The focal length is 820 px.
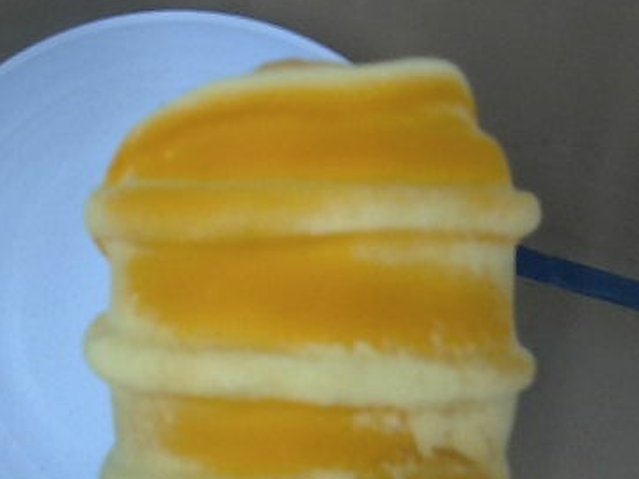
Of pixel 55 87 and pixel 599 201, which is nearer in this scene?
pixel 55 87

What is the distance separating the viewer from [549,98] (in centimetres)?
30.0

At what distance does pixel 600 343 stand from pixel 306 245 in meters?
0.224

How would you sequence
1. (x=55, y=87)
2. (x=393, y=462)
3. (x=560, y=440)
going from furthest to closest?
(x=560, y=440), (x=55, y=87), (x=393, y=462)

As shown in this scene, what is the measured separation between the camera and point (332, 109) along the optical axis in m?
0.112

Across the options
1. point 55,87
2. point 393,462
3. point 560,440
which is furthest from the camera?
point 560,440

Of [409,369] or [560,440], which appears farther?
[560,440]

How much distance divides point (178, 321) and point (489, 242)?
4.3cm

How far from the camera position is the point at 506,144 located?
11.74 inches

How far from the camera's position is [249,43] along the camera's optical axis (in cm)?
26.4

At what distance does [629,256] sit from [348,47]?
0.124 metres

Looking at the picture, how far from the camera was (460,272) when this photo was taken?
0.362 feet

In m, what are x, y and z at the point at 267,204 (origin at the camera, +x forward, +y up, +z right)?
(0.106, 0.004, -0.007)

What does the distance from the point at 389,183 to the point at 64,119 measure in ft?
0.619

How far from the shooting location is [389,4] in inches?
11.53

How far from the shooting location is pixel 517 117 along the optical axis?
29.8 centimetres

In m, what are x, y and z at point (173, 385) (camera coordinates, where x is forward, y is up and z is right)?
(0.106, -0.019, -0.019)

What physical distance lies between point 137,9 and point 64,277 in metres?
0.095

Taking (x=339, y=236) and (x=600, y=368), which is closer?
(x=339, y=236)

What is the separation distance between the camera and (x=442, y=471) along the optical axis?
106 mm

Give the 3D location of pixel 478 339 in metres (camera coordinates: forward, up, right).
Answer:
(0.110, -0.013, 0.021)

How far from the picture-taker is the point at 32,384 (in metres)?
0.271
